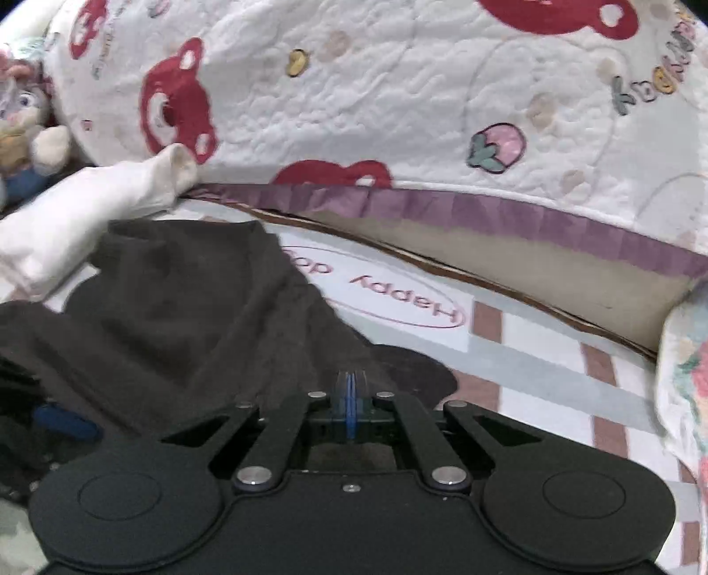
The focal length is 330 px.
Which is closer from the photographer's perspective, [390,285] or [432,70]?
[432,70]

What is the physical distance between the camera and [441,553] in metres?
0.038

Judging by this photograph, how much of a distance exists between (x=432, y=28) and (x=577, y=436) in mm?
504

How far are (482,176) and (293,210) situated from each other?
291 mm

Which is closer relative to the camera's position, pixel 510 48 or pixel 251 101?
pixel 510 48

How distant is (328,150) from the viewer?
423 mm

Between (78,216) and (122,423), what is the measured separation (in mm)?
345

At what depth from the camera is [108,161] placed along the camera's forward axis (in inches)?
22.89

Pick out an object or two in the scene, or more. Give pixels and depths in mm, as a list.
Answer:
- striped bed sheet [522,350]: 374 mm
- quilt [398,89]: 341 mm

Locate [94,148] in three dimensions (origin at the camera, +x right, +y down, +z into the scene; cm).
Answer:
(-63.5, -38.4, 55.6)

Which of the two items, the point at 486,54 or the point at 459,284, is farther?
the point at 459,284

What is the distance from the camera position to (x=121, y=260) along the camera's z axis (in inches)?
12.13

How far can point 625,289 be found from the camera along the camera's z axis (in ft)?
1.208

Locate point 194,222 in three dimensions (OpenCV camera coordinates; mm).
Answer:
(-236, -122, 444)

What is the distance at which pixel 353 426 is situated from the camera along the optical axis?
0.316 ft

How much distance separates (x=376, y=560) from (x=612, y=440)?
419mm

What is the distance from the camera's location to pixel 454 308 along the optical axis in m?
0.413

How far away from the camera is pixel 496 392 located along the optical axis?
322 mm
